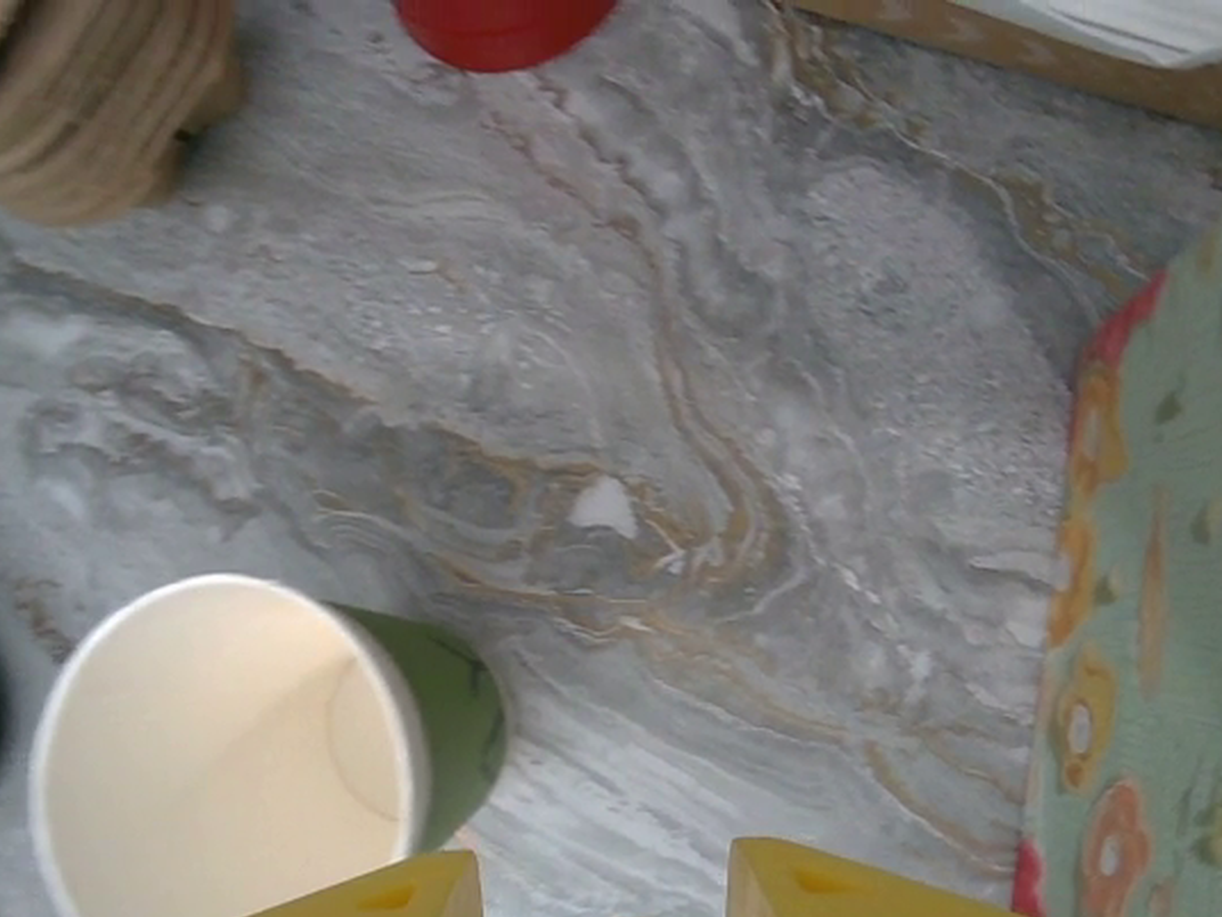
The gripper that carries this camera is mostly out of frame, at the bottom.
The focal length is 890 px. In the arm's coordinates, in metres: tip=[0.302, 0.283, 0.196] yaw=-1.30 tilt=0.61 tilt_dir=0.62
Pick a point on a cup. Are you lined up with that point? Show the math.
Cup: at (226, 765)
Spot straight below the gripper: (739, 737)
Gap right in the picture ≈ -0.135 m
Gap up in the picture ≈ -0.003 m
Picture right, in the arm's axes = (cos(yaw), sin(yaw)) = (cos(-1.30), sin(-1.30)) = (0.267, -0.964)
Picture up, in the arm's axes = (-sin(yaw), cos(yaw)) = (0.964, 0.267)
Move = gap right × picture right + gap up × picture up = -0.135 × (0.267, -0.964) + (-0.003) × (0.964, 0.267) = (-0.039, 0.129) m
New position = tip + move = (0.302, 0.283) + (-0.039, 0.129) = (0.263, 0.412) m
Length of the move = √((-0.039)² + 0.129²) = 0.135 m
Lined up (within 0.02 m)? 0.135 ≥ 0.02, so no
